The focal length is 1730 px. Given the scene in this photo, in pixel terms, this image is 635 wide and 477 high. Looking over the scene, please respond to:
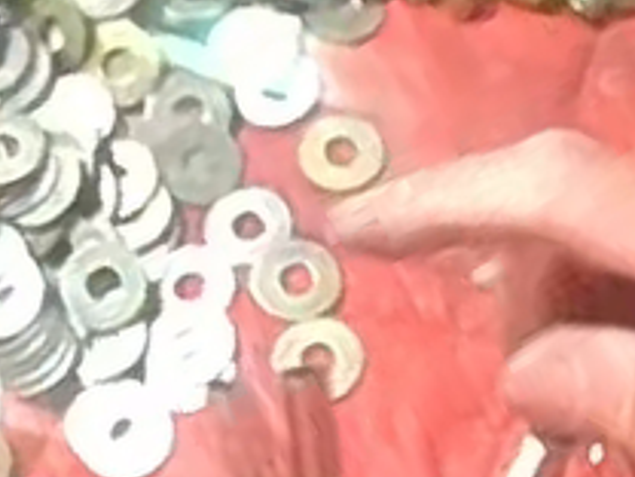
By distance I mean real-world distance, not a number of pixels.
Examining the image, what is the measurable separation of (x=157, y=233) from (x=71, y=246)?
0.071 ft

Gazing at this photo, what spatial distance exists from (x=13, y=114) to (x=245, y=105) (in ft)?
0.197

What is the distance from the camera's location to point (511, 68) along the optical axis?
1.491ft

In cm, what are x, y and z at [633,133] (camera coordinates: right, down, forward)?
(8.1, -2.7, 43.9)

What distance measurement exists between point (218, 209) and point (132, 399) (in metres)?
0.055

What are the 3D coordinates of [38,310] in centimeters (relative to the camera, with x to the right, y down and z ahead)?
(-6.9, 1.8, 42.9)

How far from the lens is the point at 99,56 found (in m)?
0.457

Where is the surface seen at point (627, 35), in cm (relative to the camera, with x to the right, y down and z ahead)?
(8.2, -5.4, 45.6)

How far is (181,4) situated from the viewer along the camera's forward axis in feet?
1.519

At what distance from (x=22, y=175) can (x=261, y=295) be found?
0.067 m

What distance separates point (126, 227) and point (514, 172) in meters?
0.156

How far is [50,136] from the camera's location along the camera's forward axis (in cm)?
44.4

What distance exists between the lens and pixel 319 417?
327 millimetres

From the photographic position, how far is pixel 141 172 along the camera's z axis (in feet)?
1.463

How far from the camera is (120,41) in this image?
1.503 feet

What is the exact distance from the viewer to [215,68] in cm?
45.9

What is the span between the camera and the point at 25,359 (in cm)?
42.6

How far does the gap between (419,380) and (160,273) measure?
0.233 feet
